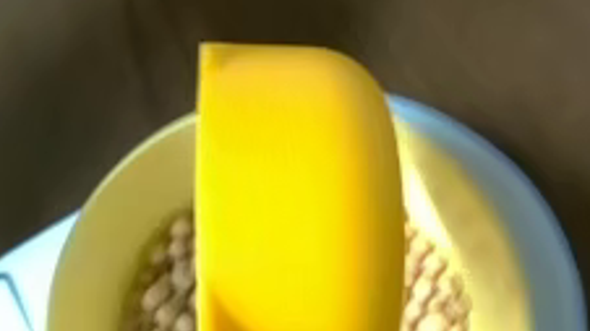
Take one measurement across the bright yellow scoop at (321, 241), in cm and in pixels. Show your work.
Actual size ≈ 3.0 cm
Edges: (197, 241), (403, 241)
Apparent size = 403 - 197 = 206 px
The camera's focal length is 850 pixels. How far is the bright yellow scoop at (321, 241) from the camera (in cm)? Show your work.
Depth = focal length * actual size / apparent size = 850 * 3.0 / 206 = 12.4 cm
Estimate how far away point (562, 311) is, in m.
0.231
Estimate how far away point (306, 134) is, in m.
0.123
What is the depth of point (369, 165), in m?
0.124
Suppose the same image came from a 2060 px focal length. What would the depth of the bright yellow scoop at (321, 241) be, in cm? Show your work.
Depth = focal length * actual size / apparent size = 2060 * 3.0 / 206 = 30.0 cm
